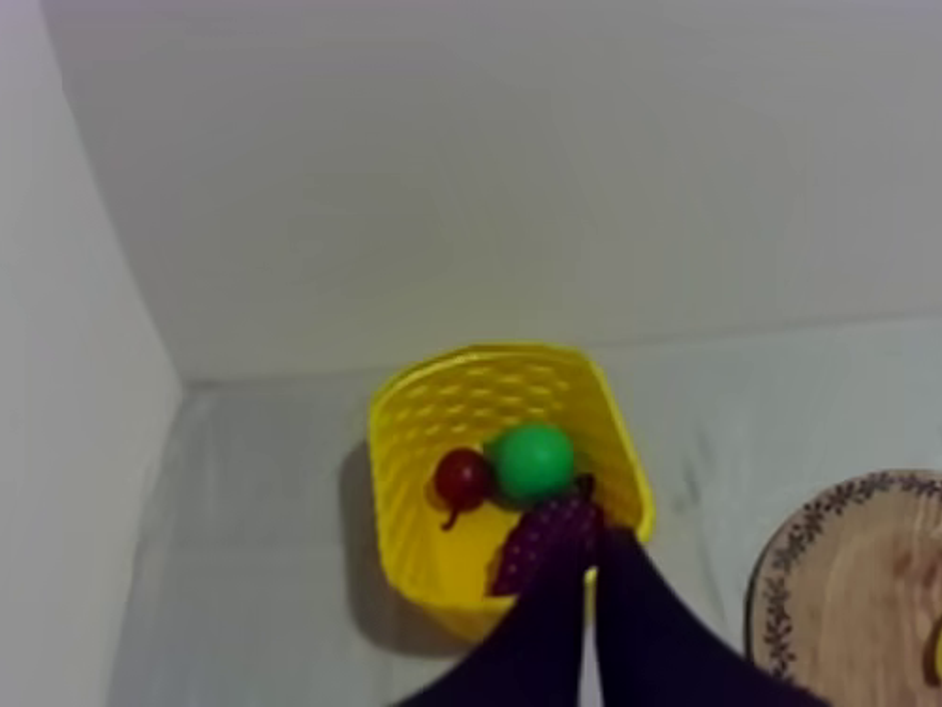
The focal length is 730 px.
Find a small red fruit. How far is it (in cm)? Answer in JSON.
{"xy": [465, 474], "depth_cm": 58.0}
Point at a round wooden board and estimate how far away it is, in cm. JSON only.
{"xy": [905, 536], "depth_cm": 56.5}
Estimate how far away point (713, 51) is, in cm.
56.7
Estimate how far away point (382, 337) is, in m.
0.712
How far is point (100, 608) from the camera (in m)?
0.487
